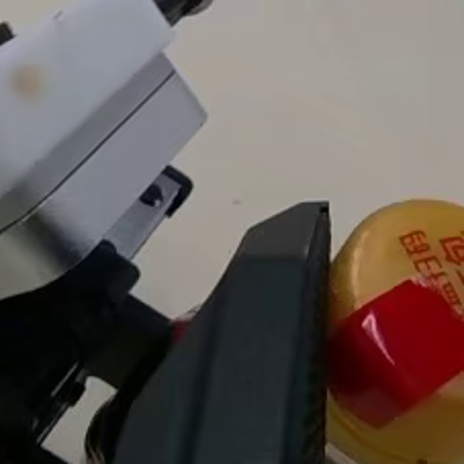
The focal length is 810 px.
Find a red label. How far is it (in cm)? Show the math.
Position in the image: (405, 344)
Edges: (366, 306), (427, 396)
Span in pixels = √((427 - 366)² + (396 - 306)²) = 109 px
True span ≈ 1.1 cm
Depth = focal length × true span / span in pixels = 810 × 1.1 / 109 = 8.2 cm
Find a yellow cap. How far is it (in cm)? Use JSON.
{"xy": [424, 246], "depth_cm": 9.1}
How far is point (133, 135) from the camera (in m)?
0.121
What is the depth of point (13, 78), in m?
0.102
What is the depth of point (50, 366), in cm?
13.6
